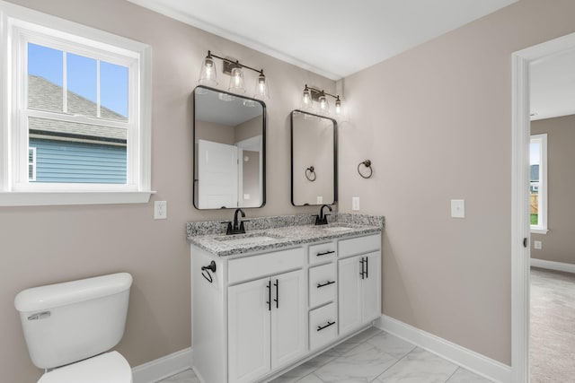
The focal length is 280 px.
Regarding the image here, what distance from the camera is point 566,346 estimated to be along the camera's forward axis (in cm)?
229

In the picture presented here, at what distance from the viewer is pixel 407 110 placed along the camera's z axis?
241 cm

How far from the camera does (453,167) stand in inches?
84.2

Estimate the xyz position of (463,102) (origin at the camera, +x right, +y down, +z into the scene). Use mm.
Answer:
(1284, -650, 2080)

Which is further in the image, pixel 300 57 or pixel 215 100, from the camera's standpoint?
pixel 300 57

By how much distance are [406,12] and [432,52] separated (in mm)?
490

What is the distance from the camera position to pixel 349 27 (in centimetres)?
212

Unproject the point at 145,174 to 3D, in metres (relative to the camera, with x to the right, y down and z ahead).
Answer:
(-0.93, -0.11, 1.85)

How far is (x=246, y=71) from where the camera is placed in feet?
7.64

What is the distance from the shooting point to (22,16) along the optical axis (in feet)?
4.90

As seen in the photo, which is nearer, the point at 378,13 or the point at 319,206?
the point at 378,13

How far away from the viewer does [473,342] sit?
6.64ft

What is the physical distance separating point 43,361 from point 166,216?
93 centimetres

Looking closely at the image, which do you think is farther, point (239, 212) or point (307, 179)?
point (307, 179)

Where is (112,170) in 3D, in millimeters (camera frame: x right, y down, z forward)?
(-1126, -133, 1833)

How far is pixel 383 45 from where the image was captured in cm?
236

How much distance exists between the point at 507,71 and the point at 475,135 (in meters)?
0.43

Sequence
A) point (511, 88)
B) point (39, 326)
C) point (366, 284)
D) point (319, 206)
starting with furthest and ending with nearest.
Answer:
point (319, 206), point (366, 284), point (511, 88), point (39, 326)

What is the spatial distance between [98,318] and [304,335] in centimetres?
124

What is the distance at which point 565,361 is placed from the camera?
2.10 metres

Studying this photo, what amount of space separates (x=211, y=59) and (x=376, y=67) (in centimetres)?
152

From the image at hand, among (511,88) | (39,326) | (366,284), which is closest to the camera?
(39,326)

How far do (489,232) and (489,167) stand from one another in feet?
1.48
